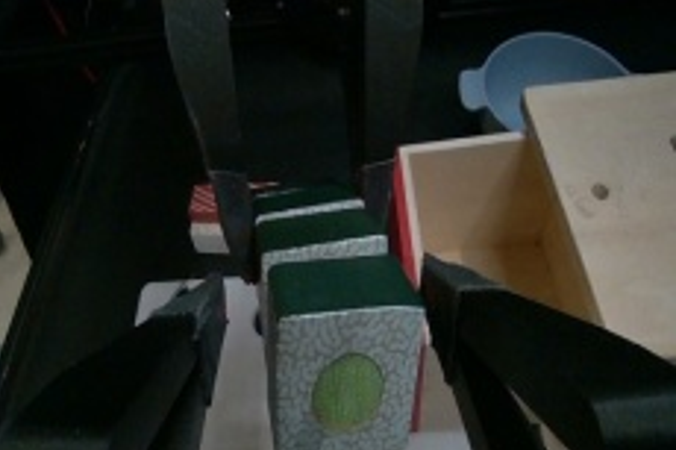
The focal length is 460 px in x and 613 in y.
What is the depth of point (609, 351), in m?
0.089
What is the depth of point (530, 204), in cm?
33.4
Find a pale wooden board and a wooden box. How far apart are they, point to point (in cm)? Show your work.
Pale wooden board: at (618, 136), depth: about 27.6 cm
Wooden box: at (574, 216), depth: about 25.3 cm
Offset across the image: about 5.5 cm
Depth offset = 27.6 - 25.3 = 2.3 cm
Distance = sqrt(offset across the image^2 + depth offset^2) = sqrt(5.5^2 + 2.3^2) = 6.0 cm
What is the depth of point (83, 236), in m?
0.435
